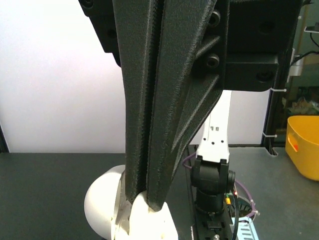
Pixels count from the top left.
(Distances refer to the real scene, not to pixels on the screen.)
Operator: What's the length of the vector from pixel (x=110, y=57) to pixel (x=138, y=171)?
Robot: ~0.67m
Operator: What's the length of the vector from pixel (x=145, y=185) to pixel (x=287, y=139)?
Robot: ~0.75m
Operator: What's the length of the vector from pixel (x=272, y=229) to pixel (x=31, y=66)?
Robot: ~0.84m
